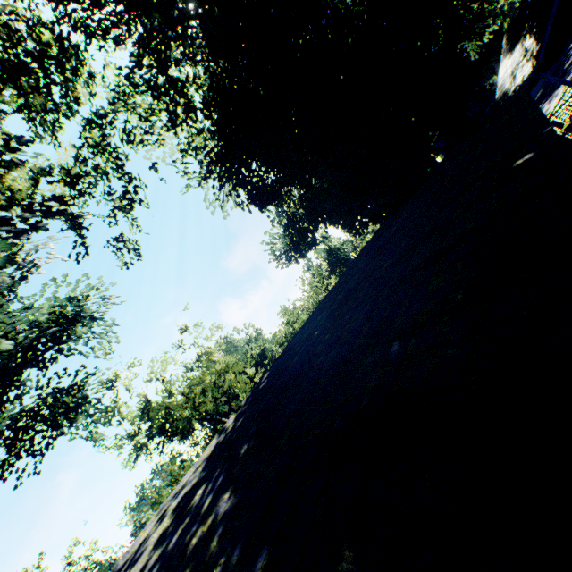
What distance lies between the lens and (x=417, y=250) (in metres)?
5.35

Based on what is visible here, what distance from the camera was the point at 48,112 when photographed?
4348 mm

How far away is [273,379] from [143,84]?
11.0 metres

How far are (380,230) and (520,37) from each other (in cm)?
1458

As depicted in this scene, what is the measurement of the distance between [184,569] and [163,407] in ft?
76.5

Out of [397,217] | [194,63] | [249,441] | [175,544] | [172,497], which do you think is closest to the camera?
[175,544]

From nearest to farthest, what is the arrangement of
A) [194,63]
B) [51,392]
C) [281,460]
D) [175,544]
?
1. [281,460]
2. [175,544]
3. [194,63]
4. [51,392]

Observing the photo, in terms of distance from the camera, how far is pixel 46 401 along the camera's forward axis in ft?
62.9

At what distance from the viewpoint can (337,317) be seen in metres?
6.20

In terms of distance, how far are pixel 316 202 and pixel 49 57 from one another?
41.8 ft

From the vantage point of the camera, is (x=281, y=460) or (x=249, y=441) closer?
(x=281, y=460)

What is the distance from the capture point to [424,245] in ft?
17.4

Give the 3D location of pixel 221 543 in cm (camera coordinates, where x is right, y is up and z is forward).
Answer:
(-61, -244, 271)

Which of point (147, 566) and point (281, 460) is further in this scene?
point (147, 566)

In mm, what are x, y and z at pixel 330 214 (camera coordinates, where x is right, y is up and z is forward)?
(2285, 3670, 14773)

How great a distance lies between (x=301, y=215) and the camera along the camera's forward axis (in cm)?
1573

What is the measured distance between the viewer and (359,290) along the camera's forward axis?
260 inches

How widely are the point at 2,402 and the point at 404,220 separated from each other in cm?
2341

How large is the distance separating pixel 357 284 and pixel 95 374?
70.2 feet

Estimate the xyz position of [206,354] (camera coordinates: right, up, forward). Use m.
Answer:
(-7.26, -6.28, 26.25)

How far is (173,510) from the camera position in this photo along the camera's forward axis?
4613 mm

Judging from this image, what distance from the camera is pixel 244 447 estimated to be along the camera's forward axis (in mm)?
4340

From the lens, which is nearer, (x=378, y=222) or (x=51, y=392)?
(x=378, y=222)
